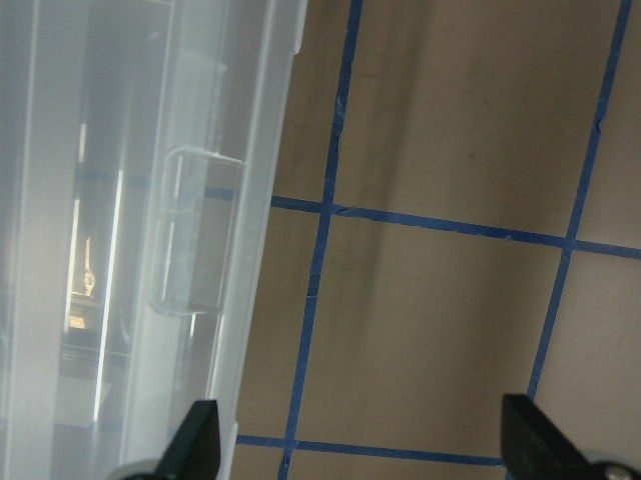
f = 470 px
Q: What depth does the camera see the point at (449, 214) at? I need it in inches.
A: 17.2 inches, roughly.
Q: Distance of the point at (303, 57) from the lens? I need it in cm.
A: Approximately 40.0 centimetres.
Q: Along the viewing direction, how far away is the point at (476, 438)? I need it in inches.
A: The point at (476, 438) sits about 19.1 inches away.
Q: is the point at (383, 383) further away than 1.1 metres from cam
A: No.
